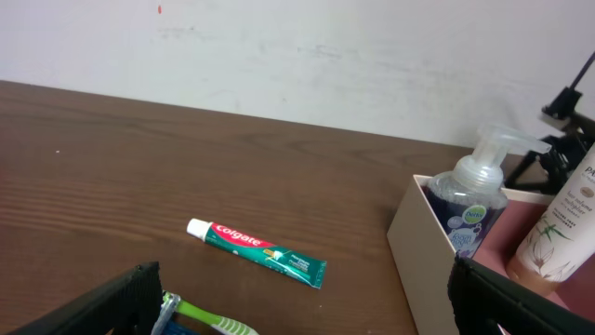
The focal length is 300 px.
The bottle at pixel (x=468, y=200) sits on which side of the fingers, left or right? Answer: Right.
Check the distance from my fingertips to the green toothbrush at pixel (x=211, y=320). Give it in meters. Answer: 0.18 meters.
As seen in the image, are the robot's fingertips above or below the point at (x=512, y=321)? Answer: Above.
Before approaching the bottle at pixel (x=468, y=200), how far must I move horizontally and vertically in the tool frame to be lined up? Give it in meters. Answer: Right: 0.16 meters; down: 0.08 meters.
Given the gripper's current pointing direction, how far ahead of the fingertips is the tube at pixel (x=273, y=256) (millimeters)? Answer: 158 millimeters.
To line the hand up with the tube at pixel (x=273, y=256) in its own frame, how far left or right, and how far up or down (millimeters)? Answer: Left: 25 millimeters; down: 137 millimeters.
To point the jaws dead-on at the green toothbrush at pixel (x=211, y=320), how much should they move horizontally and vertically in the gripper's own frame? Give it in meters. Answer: Left: 0.07 meters; down: 0.14 meters.
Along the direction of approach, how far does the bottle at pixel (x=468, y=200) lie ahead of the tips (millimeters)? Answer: 171 millimeters.
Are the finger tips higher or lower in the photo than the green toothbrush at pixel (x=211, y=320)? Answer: Higher.
